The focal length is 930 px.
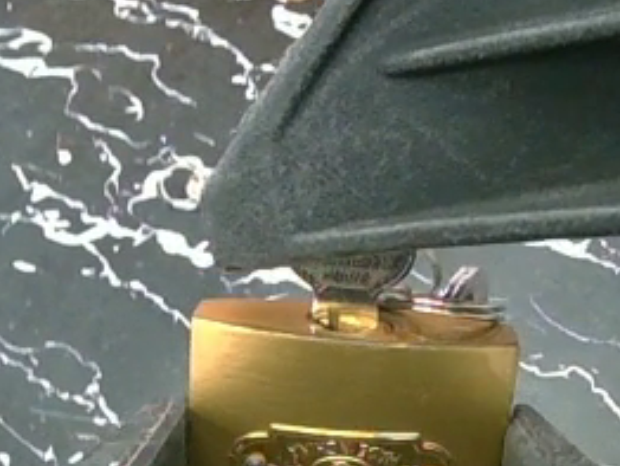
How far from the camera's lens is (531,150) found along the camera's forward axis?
4.54 inches

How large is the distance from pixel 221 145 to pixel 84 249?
73 millimetres

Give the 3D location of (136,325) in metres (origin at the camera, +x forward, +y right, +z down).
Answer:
(0.349, -0.064, 0.035)

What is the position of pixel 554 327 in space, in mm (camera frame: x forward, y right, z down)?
(316, 85, 33)

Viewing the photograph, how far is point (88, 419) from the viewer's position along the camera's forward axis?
0.326m

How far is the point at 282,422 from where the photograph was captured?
0.132 m

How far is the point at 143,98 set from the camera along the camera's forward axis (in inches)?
16.87

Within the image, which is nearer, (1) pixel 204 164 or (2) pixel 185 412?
(2) pixel 185 412

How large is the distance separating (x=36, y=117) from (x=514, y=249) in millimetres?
227

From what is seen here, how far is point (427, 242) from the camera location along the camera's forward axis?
119mm

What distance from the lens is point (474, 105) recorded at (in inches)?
4.57

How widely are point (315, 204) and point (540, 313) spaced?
0.214 metres

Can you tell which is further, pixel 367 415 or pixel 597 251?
pixel 597 251

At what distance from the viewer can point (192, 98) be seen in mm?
423

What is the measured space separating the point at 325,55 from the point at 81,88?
1.118 ft

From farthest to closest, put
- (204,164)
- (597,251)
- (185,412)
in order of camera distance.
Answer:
1. (204,164)
2. (597,251)
3. (185,412)

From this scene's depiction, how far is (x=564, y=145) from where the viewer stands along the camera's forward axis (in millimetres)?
114

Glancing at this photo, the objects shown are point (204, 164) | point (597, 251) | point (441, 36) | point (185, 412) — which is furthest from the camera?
point (204, 164)

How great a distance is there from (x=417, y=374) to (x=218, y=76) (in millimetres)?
317

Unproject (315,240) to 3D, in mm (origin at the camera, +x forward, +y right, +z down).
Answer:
(125, 1, 1)

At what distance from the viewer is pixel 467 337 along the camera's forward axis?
0.437 ft

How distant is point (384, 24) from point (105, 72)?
0.347m

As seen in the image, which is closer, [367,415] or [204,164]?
[367,415]
